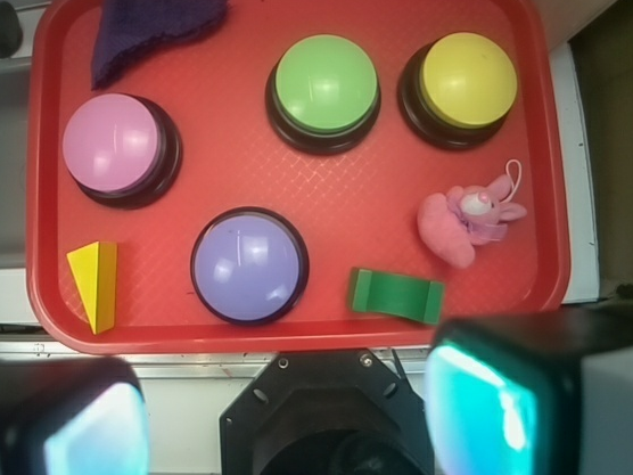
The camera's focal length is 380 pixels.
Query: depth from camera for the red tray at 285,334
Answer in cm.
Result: 26.8 cm
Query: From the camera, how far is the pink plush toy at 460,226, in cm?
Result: 27.2 cm
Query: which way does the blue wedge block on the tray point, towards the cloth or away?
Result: The wedge block on the tray is yellow, not blue.
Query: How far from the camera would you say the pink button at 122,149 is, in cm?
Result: 25.2 cm
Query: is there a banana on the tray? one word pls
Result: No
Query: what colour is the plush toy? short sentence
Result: The plush toy is pink.
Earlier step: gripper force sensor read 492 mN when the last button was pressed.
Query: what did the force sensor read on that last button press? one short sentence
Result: The force sensor read 492 mN.
